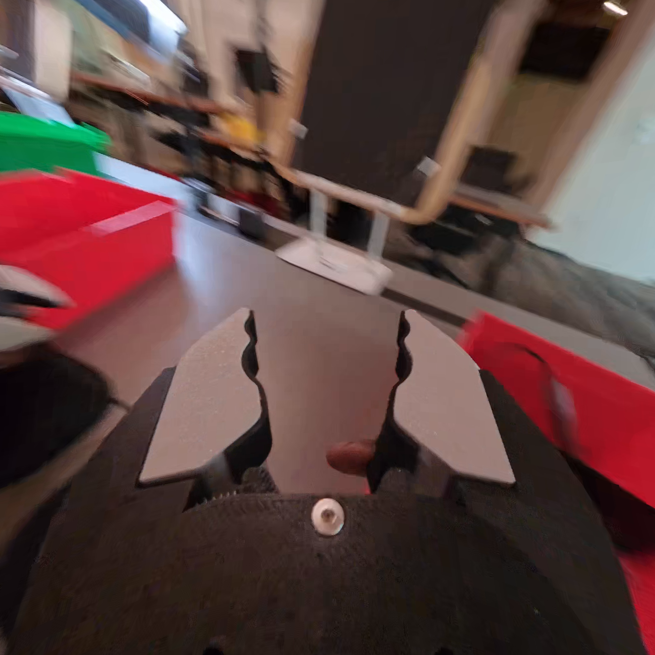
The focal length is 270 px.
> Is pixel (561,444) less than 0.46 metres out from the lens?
Yes.
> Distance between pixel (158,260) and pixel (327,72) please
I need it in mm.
Approx. 438 millimetres.
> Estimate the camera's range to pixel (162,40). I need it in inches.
Approx. 25.5 inches.
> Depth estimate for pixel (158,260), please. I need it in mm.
Approx. 473 millimetres.
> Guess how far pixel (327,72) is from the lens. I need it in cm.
Approx. 47.7 centimetres.
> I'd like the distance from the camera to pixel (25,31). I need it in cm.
Approx. 76.0 centimetres.
